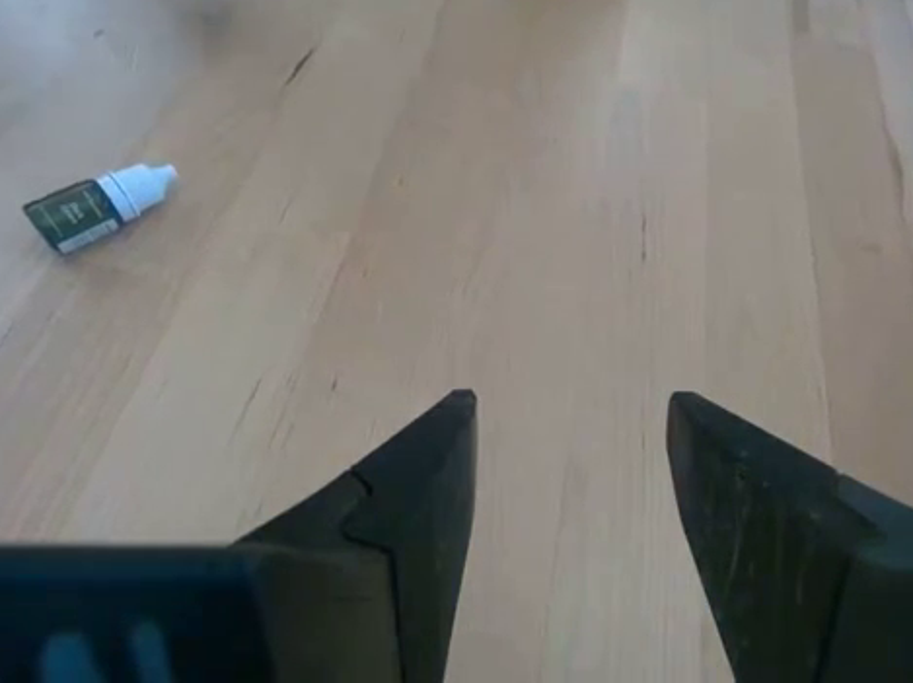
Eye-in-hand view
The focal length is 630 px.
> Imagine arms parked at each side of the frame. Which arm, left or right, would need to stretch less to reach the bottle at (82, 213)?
Left
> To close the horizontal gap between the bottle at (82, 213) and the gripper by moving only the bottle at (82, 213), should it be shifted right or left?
Right
